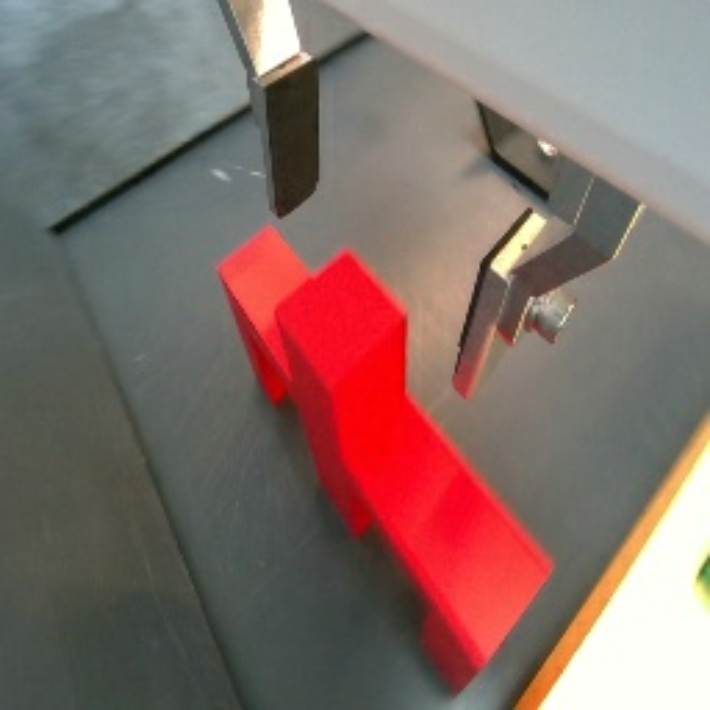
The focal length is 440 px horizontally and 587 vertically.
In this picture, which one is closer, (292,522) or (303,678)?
(303,678)

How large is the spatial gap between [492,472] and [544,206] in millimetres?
154

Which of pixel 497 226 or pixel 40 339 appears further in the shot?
pixel 497 226

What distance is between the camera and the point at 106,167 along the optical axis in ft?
1.08

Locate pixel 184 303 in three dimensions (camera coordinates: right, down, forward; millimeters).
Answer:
(-105, -26, 280)

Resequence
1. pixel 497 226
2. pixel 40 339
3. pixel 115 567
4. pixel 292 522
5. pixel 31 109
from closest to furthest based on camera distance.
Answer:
pixel 115 567 → pixel 292 522 → pixel 40 339 → pixel 497 226 → pixel 31 109

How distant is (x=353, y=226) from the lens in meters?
0.30

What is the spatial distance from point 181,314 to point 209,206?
78mm

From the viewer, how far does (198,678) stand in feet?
0.54

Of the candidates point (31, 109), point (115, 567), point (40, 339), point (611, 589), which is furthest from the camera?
point (31, 109)

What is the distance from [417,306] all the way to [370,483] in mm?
134

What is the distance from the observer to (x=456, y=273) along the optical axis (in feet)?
0.89

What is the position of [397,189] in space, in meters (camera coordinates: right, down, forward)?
(0.037, -0.090, 0.309)

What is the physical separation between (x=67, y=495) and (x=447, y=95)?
336mm

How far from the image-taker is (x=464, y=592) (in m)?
0.13

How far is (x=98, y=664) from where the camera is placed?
0.15 meters

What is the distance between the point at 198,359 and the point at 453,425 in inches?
5.90

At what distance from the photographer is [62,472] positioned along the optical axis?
18.9 centimetres

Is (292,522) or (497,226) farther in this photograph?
(497,226)

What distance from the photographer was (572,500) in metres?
0.20

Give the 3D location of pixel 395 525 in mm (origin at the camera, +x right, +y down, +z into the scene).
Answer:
(15, 40, 137)

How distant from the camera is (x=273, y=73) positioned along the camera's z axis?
0.479 ft

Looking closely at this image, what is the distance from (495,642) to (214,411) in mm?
171
